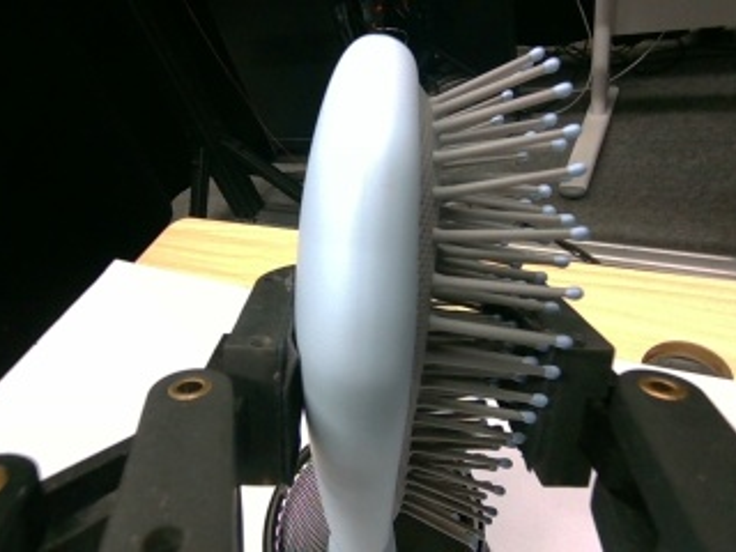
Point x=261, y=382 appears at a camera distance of 7.6 centimetres.
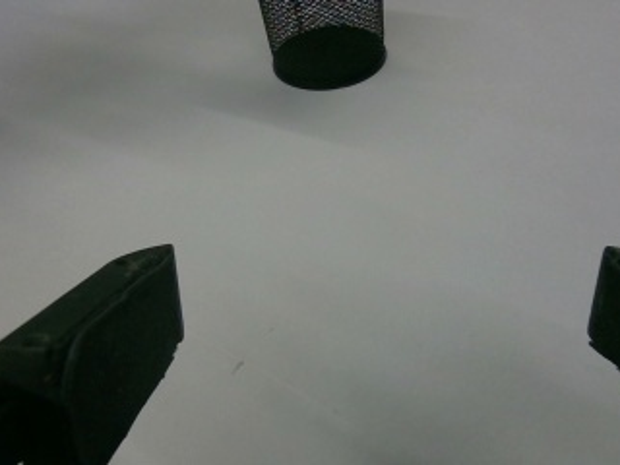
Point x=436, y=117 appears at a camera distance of 24.6 centimetres.
